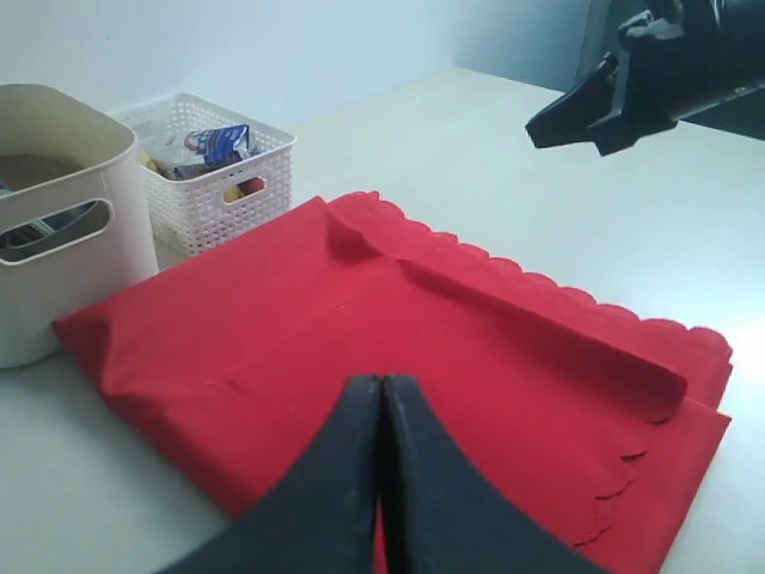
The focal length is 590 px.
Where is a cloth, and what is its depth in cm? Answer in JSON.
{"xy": [395, 336], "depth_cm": 46.9}
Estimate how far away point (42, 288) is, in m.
0.43
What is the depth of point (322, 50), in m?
0.86
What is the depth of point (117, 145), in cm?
49.4
